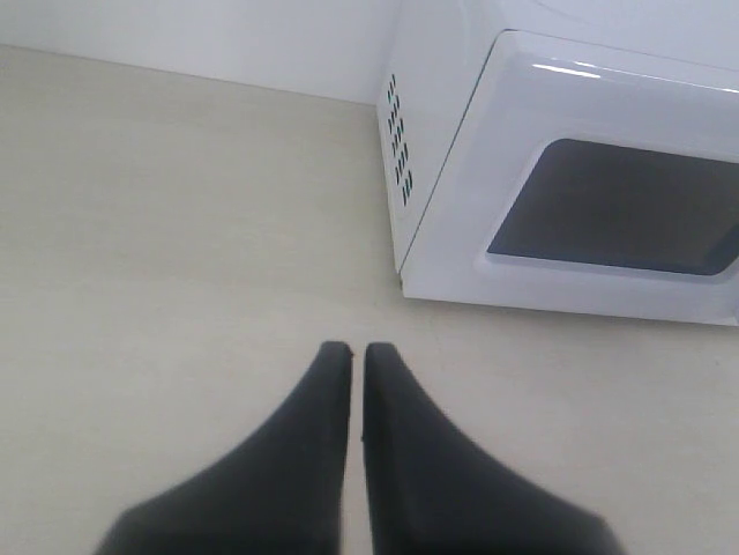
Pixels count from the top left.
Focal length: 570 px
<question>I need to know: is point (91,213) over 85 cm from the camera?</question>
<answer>No.</answer>
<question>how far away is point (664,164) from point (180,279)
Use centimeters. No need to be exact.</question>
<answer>Approx. 38 cm.</answer>
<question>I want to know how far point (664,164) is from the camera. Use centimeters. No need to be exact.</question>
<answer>Approx. 40 cm.</answer>
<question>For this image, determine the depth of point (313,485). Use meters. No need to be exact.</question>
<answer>Approx. 0.06 m.</answer>
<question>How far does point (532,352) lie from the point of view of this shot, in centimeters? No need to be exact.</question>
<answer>Approx. 50 cm.</answer>
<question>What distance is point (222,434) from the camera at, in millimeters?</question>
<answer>Approx. 399 mm.</answer>
